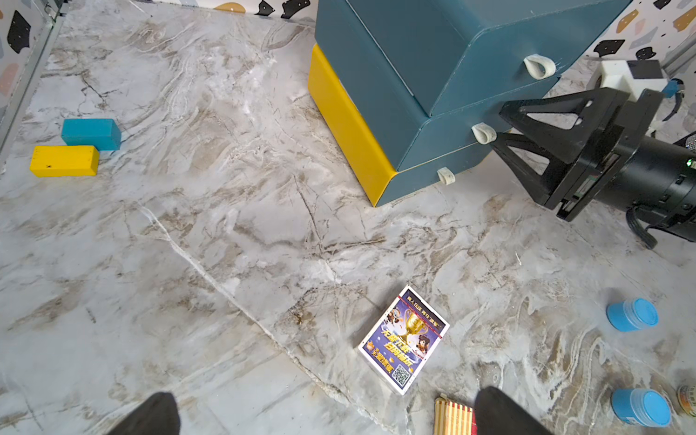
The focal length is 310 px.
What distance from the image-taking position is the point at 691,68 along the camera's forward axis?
71.5cm

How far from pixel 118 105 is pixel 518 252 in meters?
0.545

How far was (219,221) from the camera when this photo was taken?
13.72 inches

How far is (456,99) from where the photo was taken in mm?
268

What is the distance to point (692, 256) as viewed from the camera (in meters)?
0.495

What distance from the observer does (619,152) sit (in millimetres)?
244

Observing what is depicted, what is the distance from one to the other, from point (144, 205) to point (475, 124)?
366mm

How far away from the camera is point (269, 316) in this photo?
0.319 meters

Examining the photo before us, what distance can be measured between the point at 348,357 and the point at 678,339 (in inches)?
17.13

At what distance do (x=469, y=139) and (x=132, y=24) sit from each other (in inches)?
19.36

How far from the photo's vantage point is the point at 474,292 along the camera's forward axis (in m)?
0.386

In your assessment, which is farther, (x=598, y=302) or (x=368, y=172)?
(x=598, y=302)

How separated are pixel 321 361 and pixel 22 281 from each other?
11.82 inches

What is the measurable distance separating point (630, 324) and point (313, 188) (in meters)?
0.410

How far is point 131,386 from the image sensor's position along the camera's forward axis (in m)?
0.266

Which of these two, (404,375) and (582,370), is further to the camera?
(582,370)

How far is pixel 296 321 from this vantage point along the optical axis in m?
0.323

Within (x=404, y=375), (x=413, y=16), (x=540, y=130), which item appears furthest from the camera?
(x=404, y=375)

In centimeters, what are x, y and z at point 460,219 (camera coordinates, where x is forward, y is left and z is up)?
(42.8, -14.8, -0.3)

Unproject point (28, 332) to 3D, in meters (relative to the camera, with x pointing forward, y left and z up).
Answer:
(0.263, 0.294, -0.099)

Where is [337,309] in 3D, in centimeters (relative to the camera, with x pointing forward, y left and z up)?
(33.8, 1.3, -9.5)

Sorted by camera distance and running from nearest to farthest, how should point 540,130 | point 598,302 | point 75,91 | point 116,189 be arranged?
point 540,130
point 116,189
point 75,91
point 598,302

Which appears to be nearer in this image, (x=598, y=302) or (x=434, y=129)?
(x=434, y=129)
